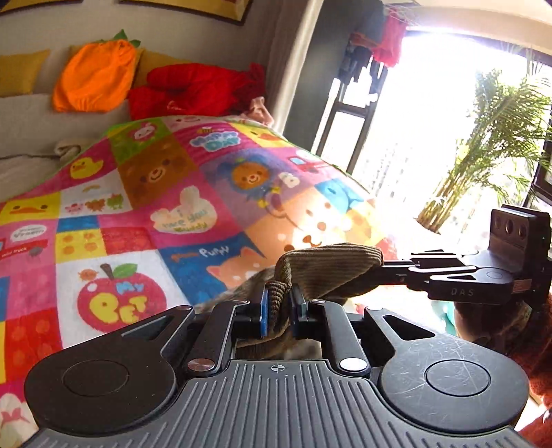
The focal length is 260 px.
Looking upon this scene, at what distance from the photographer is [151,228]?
0.479 meters

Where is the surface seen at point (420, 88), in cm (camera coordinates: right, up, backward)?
(141.4, 138.9, -200.2)

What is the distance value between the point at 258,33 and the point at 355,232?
1200 millimetres

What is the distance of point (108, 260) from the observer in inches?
13.60

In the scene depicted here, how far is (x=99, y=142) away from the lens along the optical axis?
0.685 metres

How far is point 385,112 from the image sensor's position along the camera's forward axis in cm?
244.5

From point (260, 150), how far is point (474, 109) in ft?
6.282

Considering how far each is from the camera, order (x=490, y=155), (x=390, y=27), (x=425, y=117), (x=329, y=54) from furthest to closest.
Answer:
(x=425, y=117) > (x=390, y=27) > (x=490, y=155) > (x=329, y=54)

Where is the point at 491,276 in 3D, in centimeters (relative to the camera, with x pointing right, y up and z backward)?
(16.9, -3.8, -15.1)

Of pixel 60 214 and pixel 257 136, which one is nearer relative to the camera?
pixel 60 214

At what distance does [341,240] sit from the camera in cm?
53.3

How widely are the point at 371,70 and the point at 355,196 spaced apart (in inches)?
94.10

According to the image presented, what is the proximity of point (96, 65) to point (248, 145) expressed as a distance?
33.11 inches

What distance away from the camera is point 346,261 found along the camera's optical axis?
0.568ft

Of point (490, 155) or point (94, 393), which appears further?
point (490, 155)

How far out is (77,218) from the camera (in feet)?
1.427

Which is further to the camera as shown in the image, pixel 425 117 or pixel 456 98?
pixel 425 117

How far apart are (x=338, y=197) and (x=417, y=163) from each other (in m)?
2.081

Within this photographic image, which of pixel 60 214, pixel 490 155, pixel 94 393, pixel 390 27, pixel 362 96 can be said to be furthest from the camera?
pixel 362 96

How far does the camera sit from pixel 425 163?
2.107 metres

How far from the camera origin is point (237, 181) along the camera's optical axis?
57.4 centimetres

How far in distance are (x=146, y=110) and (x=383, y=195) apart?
245.7 centimetres

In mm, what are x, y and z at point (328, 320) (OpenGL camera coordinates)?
(18, -32, -86)
